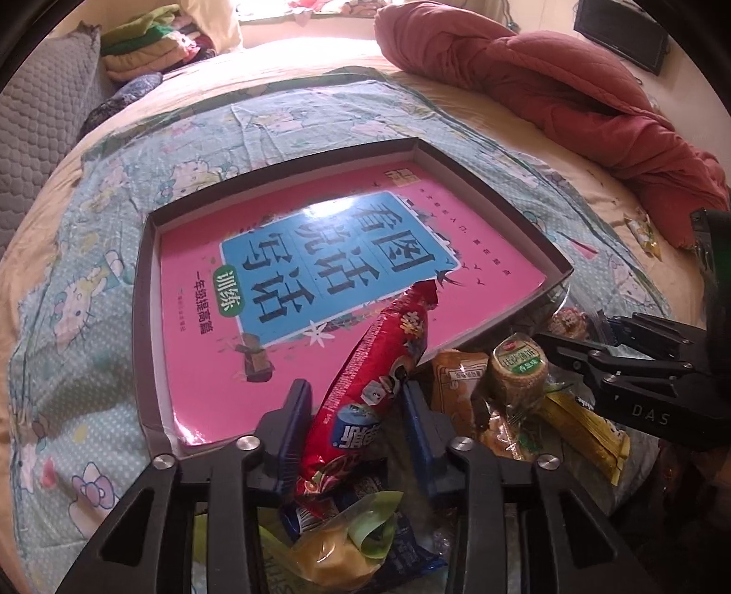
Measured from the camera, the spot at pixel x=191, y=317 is 18 cm away.
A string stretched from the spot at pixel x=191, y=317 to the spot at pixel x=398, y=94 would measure 56 cm.
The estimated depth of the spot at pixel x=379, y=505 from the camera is 9 cm.
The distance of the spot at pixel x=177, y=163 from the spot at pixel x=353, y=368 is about 38 cm.
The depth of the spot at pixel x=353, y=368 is 12 cm.
